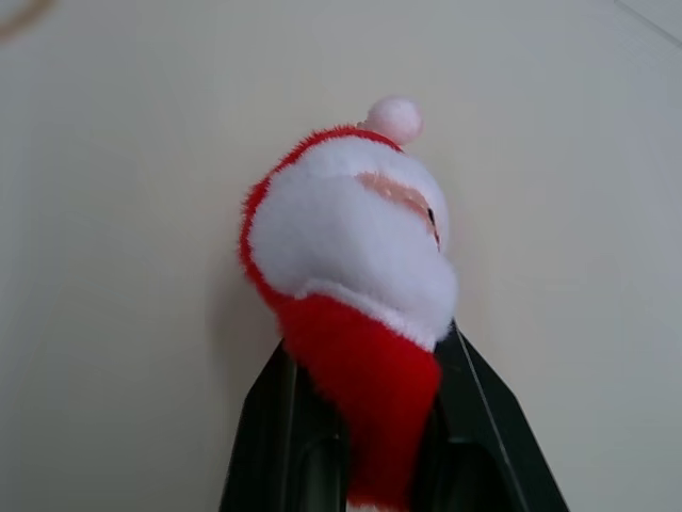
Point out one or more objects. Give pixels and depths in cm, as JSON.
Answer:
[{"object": "red-and-white Santa plush", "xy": [351, 246], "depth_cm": 6.3}]

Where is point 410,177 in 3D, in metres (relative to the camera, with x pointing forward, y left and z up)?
(0.087, -0.016, 0.016)

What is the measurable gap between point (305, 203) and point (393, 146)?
0.039 meters

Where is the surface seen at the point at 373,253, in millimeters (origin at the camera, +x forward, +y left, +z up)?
(61, -6, 0)

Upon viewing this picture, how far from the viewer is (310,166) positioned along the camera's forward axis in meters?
0.076

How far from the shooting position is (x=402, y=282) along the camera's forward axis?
2.37 inches

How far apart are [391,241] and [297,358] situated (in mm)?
23

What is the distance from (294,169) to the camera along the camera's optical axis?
0.256 ft

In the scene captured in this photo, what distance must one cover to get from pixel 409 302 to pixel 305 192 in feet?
0.088

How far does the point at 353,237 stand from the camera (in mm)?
65

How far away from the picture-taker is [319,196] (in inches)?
2.81

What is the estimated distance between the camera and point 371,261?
0.197ft

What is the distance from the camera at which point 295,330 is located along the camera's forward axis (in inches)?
2.54

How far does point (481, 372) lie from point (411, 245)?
0.073ft

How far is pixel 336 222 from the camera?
6.8 centimetres
